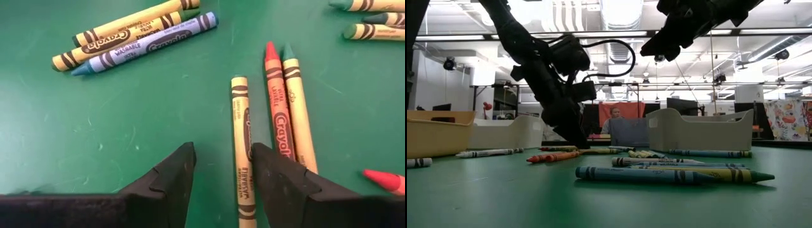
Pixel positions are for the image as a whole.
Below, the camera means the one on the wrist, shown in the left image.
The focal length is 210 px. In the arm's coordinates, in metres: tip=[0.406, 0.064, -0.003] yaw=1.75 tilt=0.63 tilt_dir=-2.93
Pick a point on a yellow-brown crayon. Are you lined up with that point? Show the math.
Yellow-brown crayon: pixel (240, 139)
Where the gripper would land if it went straight down: (223, 151)
Gap right in the image ≈ 0.009 m
Gap up in the image ≈ 0.005 m
Image right, in the arm's axes = (cos(yaw), sin(yaw)) = (cos(1.75), sin(1.75)) = (-0.178, 0.984)
Image up, in the arm's axes = (-sin(yaw), cos(yaw)) = (-0.984, -0.178)
Move = gap right × image right + gap up × image up = 0.009 × (-0.178, 0.984) + 0.005 × (-0.984, -0.178) = (-0.007, 0.008) m
Goal = tip + move = (0.406, 0.064) + (-0.007, 0.008) = (0.399, 0.072) m
Length of the move = √((-0.007)² + 0.008²) = 0.011 m
Lined up (within 0.02 m)? 0.011 < 0.02, so yes
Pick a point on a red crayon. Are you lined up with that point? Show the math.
Red crayon: pixel (278, 107)
Where the gripper would land if it went straight down: (223, 151)
Gap right in the image ≈ 0.029 m
Gap up in the image ≈ 0.022 m
Image right, in the arm's axes = (cos(yaw), sin(yaw)) = (cos(1.75), sin(1.75)) = (-0.178, 0.984)
Image up, in the arm's axes = (-sin(yaw), cos(yaw)) = (-0.984, -0.178)
Move = gap right × image right + gap up × image up = 0.029 × (-0.178, 0.984) + 0.022 × (-0.984, -0.178) = (-0.027, 0.025) m
Goal = tip + move = (0.406, 0.064) + (-0.027, 0.025) = (0.379, 0.089) m
Length of the move = √((-0.027)² + 0.025²) = 0.037 m
Lined up (within 0.02 m)? 0.037 ≥ 0.02, so no
